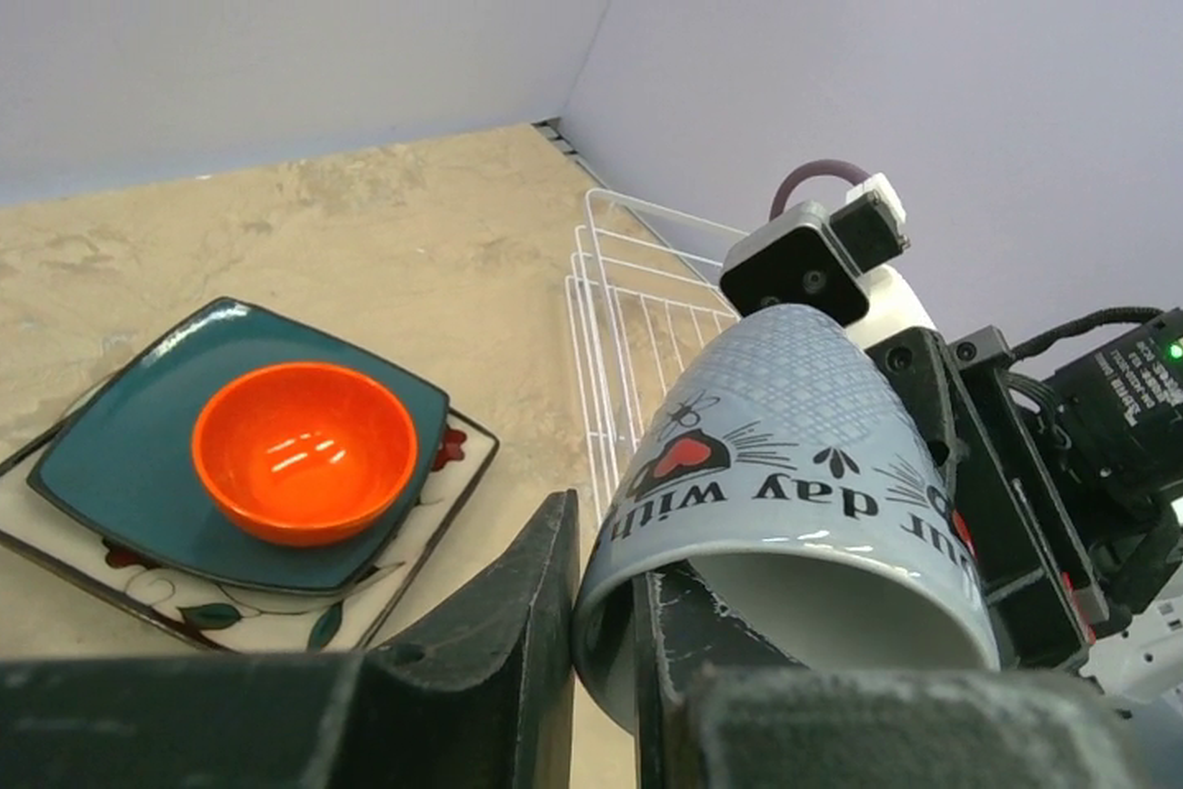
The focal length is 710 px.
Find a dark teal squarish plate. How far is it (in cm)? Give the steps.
Position in the image: (115, 472)
Endpoints: (105, 386), (403, 519)
Apparent span = √((403 - 105)² + (519 - 386)²) = 326 px
True span ≈ 18.7 cm
Depth = focal length × true span / apparent span = 710 × 18.7 / 326 = 40.7 cm
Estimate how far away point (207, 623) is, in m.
0.363
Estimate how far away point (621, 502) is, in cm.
12.3
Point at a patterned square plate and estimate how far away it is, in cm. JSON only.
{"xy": [227, 617], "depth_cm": 37.0}
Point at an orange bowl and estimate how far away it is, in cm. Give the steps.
Position in the image: (304, 436)
Endpoints: (231, 521), (372, 380)
Apparent span = √((372 - 231)² + (521 - 380)²) = 199 px
True span ≈ 11.2 cm
Depth = focal length × true span / apparent span = 710 × 11.2 / 199 = 40.0 cm
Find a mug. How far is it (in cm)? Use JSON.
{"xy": [777, 492], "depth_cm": 10.4}
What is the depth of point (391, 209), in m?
0.686
